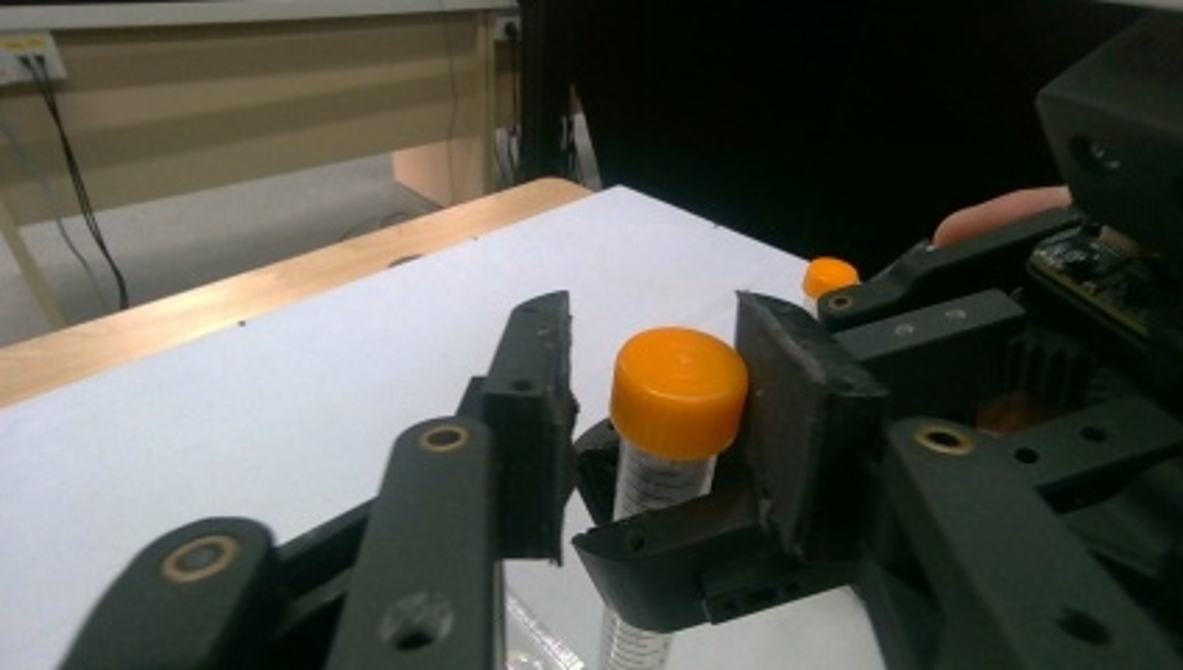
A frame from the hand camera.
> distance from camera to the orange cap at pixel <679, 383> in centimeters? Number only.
9
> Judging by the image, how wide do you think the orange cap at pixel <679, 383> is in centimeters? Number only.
2
